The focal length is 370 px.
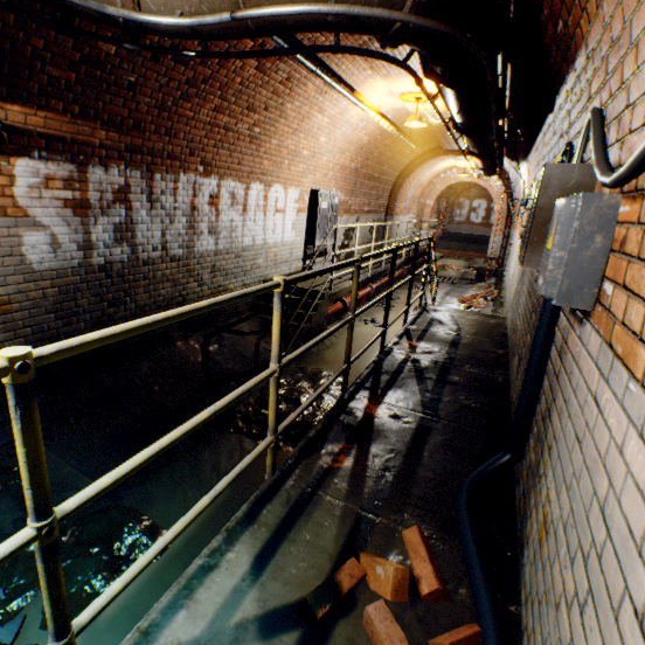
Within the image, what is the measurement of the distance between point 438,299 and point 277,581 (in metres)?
10.8

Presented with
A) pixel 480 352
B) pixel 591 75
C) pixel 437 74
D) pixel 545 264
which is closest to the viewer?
pixel 545 264

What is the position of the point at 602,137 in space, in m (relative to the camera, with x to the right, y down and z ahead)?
(1.05, -0.69, 1.39)

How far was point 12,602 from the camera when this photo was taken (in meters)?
2.44

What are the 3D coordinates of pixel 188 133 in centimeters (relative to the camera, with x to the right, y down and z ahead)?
(-181, -256, 496)

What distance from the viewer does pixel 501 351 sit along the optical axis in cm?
483

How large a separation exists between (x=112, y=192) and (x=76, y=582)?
3803 millimetres

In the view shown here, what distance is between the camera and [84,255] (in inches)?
165

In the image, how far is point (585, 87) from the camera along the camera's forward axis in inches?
71.9

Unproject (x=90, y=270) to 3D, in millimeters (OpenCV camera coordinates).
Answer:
(-2697, -612, 4298)

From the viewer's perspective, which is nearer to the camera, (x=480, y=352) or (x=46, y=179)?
(x=46, y=179)

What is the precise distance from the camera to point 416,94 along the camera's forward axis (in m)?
7.01

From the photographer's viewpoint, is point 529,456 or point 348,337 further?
point 348,337

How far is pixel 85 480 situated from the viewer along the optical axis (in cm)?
332

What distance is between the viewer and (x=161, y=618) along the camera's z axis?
1.54m

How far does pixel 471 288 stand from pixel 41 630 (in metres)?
13.0

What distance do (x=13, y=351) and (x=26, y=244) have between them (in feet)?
11.8

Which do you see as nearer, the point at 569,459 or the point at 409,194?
the point at 569,459

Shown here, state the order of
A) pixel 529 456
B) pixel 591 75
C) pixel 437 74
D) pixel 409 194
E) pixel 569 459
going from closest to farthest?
1. pixel 569 459
2. pixel 591 75
3. pixel 529 456
4. pixel 437 74
5. pixel 409 194

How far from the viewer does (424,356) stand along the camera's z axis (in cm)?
443

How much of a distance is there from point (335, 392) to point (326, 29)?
4.27m

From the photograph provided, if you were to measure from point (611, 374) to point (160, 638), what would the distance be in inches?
72.9

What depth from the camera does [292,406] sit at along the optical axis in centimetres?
488
